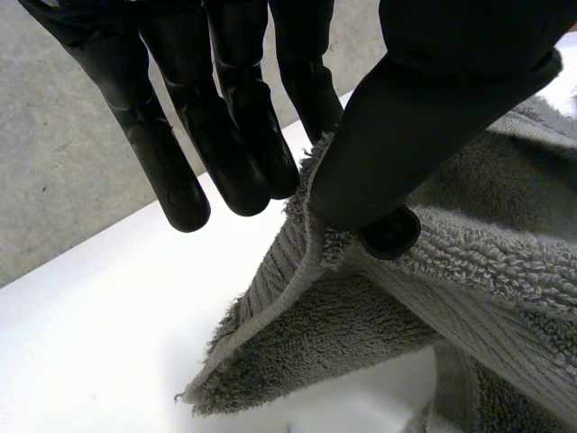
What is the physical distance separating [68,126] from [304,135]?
387mm

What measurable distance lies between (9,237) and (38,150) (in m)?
0.138

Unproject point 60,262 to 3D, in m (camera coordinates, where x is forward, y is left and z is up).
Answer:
(0.534, 0.348, -0.066)

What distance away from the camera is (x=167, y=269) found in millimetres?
426

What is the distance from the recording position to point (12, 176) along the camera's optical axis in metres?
0.510

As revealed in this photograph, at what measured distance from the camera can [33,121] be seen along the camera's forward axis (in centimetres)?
51.0

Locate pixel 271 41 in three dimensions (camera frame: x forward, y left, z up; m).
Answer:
(0.693, 0.035, 0.352)

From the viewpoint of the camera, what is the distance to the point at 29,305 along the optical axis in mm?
448

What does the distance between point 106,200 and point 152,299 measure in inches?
11.07

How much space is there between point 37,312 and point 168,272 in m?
0.171

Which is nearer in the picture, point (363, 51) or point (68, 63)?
point (68, 63)

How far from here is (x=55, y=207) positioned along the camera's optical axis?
0.548 metres

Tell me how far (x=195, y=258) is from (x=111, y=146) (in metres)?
0.287

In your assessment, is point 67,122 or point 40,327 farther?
point 67,122

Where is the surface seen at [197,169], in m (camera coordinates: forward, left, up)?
(0.663, 0.171, 0.094)

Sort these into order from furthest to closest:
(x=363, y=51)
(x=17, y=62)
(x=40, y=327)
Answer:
1. (x=363, y=51)
2. (x=17, y=62)
3. (x=40, y=327)

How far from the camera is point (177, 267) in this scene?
16.53 inches

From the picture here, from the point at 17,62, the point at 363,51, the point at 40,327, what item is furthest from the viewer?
the point at 363,51

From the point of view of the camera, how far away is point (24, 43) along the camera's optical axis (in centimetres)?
48.5

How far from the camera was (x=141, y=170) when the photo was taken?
0.610 m

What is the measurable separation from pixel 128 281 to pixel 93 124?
11.12 inches

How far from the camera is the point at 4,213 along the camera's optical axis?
51.3 cm

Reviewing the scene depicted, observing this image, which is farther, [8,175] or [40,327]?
[8,175]
